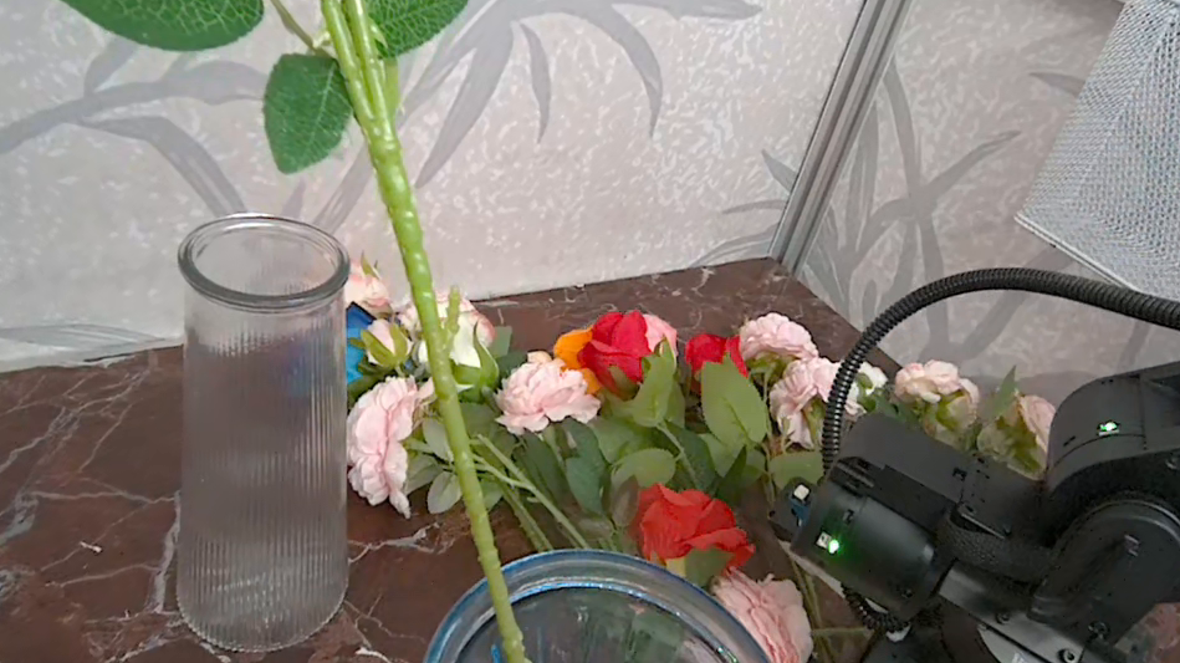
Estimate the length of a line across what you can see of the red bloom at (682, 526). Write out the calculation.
True size ≈ 7.2 cm
Edge pixels: (635, 523), (744, 531)
Size in the image = √((744 - 635)² + (531 - 523)²) = 109 px
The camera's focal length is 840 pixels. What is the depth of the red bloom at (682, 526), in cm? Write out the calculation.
Depth = focal length · true size / size in the image = 840 · 7.2 / 109 = 55.5 cm
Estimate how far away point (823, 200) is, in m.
0.97
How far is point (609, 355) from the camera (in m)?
0.62
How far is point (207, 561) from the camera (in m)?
0.42
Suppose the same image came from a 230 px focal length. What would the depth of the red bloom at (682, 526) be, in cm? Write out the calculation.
Depth = focal length · true size / size in the image = 230 · 7.2 / 109 = 15.2 cm
